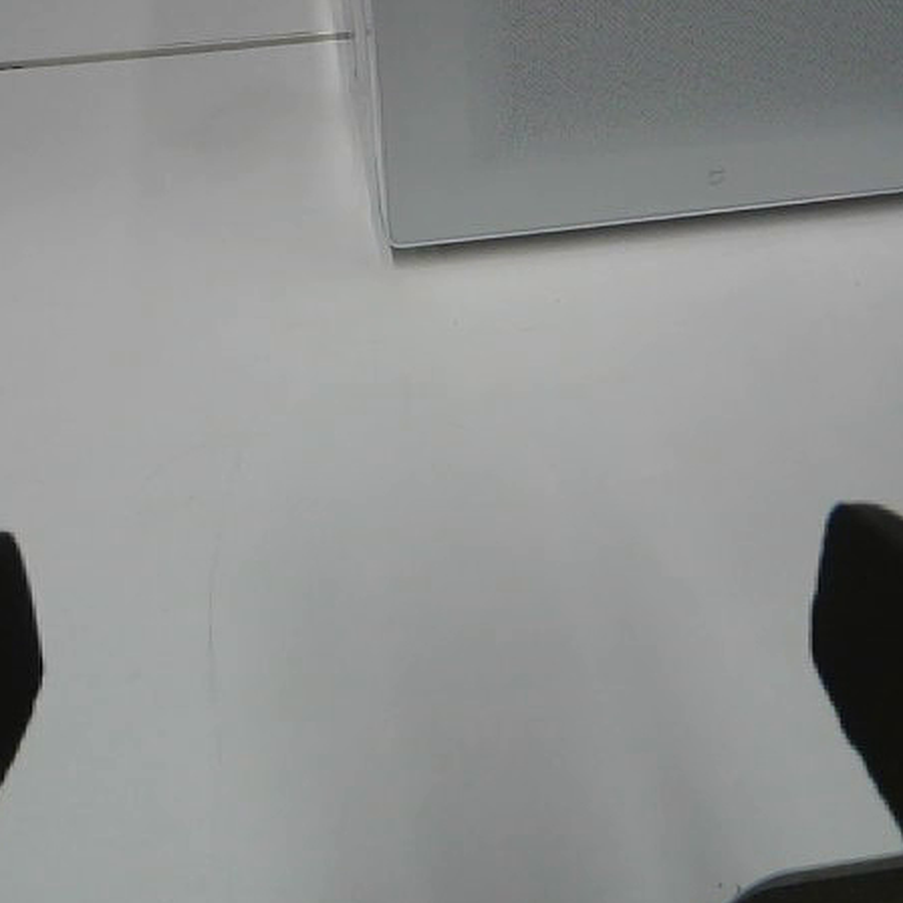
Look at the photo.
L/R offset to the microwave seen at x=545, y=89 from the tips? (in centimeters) 6.1cm right, roughly.
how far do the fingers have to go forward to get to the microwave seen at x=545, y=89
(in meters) Looks like 0.385m.
